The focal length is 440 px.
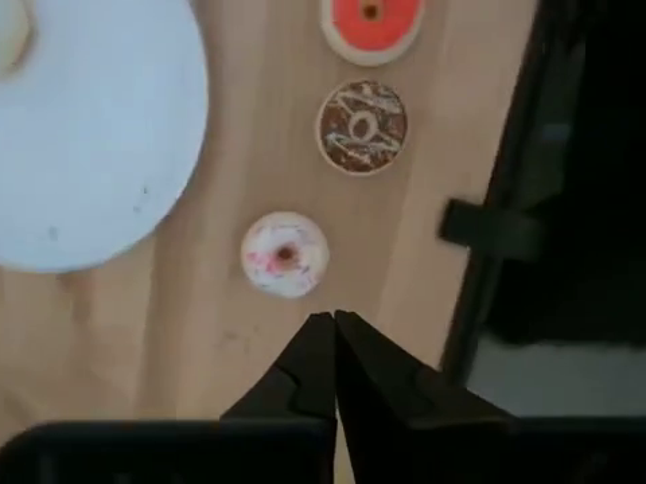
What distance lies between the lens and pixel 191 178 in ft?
0.824

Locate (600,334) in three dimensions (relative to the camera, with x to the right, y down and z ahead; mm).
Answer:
(172, 58, 284)

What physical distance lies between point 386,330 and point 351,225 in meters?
0.071

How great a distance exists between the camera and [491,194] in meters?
0.259

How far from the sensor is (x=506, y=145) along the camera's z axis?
0.254 m

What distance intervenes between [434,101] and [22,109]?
0.224 metres

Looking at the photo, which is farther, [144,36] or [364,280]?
[364,280]

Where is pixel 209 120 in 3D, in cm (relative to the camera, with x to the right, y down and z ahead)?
(-6.5, -6.9, 24.4)

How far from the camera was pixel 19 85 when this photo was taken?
21.8cm

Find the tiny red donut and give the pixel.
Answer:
(373,22)

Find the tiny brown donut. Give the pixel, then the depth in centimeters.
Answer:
(362,128), 23.5 centimeters

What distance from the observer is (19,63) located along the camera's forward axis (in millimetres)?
217

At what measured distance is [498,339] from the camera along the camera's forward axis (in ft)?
0.924

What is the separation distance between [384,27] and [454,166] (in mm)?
85

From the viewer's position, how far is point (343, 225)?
0.261 meters

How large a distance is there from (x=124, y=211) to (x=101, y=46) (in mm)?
87

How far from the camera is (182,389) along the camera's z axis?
0.929ft

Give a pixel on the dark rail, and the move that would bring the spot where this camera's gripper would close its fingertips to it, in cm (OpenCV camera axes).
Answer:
(508, 188), offset (10.4, -5.1, 14.8)

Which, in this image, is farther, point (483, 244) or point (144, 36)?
point (483, 244)

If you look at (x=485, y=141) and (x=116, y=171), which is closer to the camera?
(x=116, y=171)
